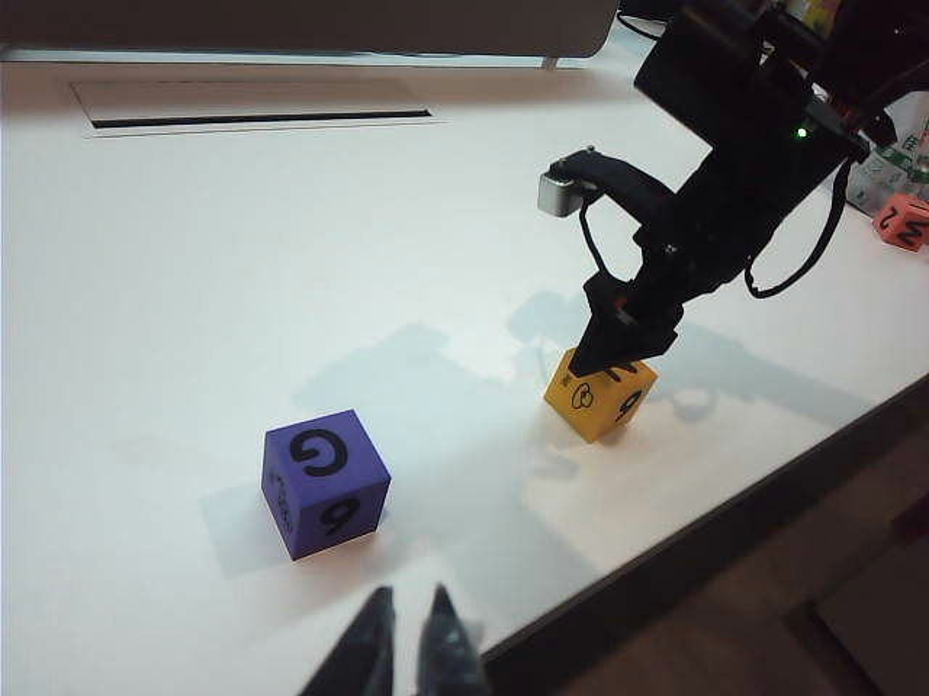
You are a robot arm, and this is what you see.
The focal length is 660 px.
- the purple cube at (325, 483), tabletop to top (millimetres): 52
